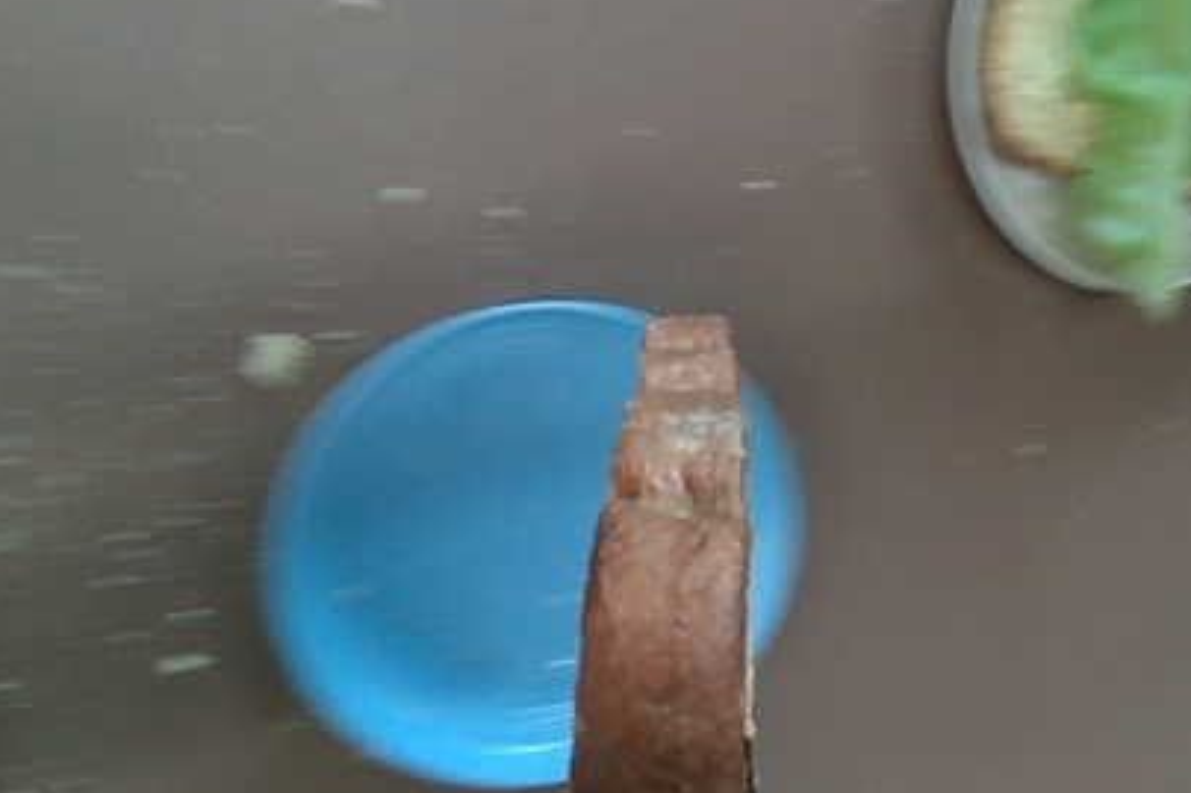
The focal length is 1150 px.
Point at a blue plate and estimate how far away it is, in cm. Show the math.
Location: (440, 487)
Edges: (395, 763), (475, 314)
Size in pixels = sqrt((475 - 395)^2 + (763 - 314)^2) = 456 px
Physical size: about 17.8 cm
Depth = focal length * physical size / size in pixels = 1150 * 17.8 / 456 = 44.9 cm
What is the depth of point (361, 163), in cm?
41.2
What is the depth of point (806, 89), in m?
0.460
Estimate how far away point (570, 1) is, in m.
0.423
